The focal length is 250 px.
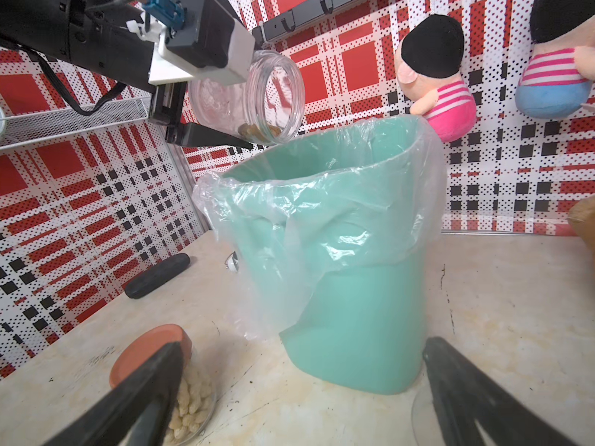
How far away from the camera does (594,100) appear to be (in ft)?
1.230

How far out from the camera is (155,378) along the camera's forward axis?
8.1 cm

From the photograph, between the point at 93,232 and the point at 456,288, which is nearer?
the point at 456,288

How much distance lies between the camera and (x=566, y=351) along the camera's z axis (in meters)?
0.277

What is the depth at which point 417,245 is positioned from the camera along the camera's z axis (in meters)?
0.202

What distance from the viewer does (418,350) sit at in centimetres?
27.5

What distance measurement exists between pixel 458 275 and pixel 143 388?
469 millimetres

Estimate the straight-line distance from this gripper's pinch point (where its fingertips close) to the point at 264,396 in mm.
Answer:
288

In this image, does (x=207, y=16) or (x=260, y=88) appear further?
(x=260, y=88)

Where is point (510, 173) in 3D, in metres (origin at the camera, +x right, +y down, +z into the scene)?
(0.410, -0.088, 0.471)

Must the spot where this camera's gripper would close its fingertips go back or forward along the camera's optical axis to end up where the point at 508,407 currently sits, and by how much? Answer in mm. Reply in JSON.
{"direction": "back", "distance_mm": 33}

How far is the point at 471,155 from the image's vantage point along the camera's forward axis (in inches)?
19.29

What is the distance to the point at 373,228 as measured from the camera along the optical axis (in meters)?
0.185

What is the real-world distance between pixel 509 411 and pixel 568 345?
350 mm

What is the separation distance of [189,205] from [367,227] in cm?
86.4

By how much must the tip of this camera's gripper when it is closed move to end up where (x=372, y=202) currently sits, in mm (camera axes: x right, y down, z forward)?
(51, -63, 80)

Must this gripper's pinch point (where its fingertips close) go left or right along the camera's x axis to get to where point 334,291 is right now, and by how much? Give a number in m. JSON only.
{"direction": "right", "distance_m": 0.031}

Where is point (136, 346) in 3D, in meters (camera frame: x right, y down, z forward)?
(-0.193, 0.139, 0.306)

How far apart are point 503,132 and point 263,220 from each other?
1.632 feet

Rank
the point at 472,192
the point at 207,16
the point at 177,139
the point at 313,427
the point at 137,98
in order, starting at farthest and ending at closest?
the point at 137,98, the point at 472,192, the point at 313,427, the point at 177,139, the point at 207,16

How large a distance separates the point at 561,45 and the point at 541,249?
28.5 centimetres

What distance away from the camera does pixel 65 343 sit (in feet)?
1.815

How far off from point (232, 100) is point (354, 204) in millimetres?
164

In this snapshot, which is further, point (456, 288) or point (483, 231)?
point (483, 231)

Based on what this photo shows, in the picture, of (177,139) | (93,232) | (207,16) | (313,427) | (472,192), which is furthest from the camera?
(93,232)

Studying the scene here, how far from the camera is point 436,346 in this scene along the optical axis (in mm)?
90

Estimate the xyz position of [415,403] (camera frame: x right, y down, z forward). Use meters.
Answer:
(0.130, 0.186, 0.276)
